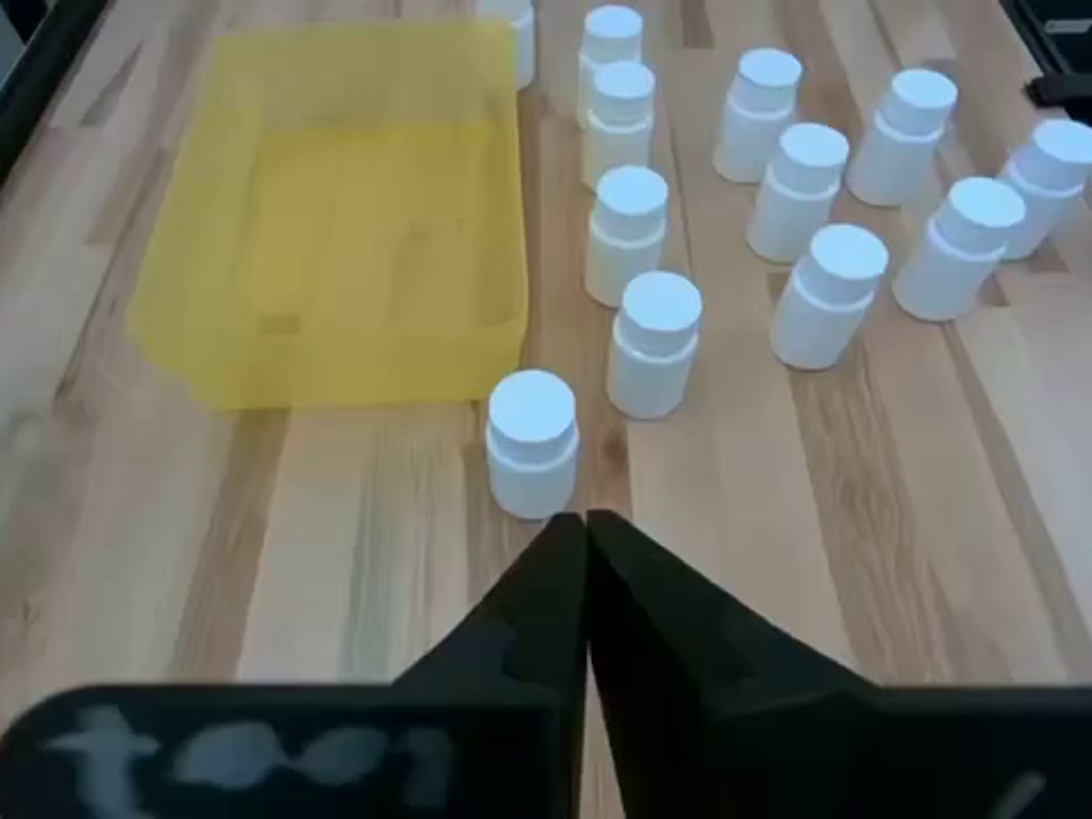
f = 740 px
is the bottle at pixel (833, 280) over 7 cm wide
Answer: No.
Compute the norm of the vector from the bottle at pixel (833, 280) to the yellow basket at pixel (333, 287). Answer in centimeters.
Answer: Approximately 27.0 cm.
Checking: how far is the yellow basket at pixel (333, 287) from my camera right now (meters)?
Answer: Approximately 0.430 m.
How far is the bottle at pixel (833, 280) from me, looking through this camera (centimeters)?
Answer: Approximately 34.0 cm.
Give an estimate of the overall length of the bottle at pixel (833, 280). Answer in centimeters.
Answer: Approximately 7.7 cm.
